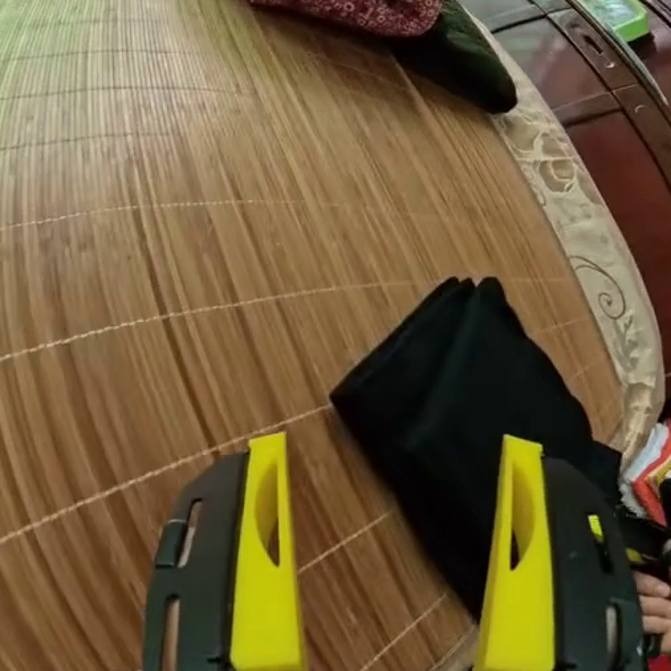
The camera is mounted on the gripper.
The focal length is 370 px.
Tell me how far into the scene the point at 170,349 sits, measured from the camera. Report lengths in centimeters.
~17.6cm
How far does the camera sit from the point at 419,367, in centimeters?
~23.9cm
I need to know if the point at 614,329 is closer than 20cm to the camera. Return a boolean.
false
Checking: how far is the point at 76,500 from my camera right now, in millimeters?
~124mm
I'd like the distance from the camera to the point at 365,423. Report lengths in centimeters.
~19.5cm
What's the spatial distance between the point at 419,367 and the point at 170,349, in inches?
~5.9in
